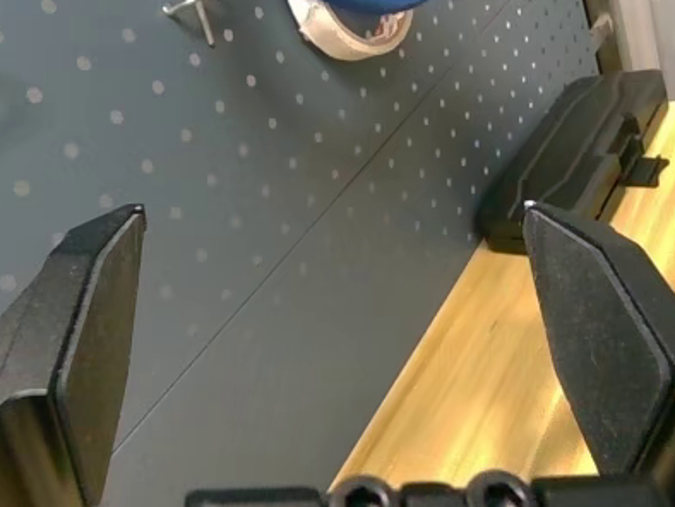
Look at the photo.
Q: Guess how far the point at (74, 285) is from the lens.
Options: 20 cm | 92 cm | 9 cm | 43 cm
A: 9 cm
Q: Guess how far the point at (650, 341) is from the lens.
Options: 6 cm | 9 cm
A: 9 cm
Q: Next, the distance between the point at (650, 341) and the point at (19, 348).
Options: 8 cm | 5 cm
A: 8 cm
Q: How much is the distance from the point at (638, 319) to the point at (24, 420)?
Options: 4 cm | 27 cm | 14 cm | 8 cm
A: 8 cm
Q: Distance of the point at (19, 348) from the lens?
Options: 32 cm | 8 cm | 21 cm | 13 cm
A: 8 cm
Q: How far away from the viewer does the point at (638, 319) sit?
Options: 6 cm | 9 cm | 13 cm
A: 9 cm
Q: What distance separates the point at (24, 420) from the camera?
Options: 8 cm | 16 cm
A: 8 cm
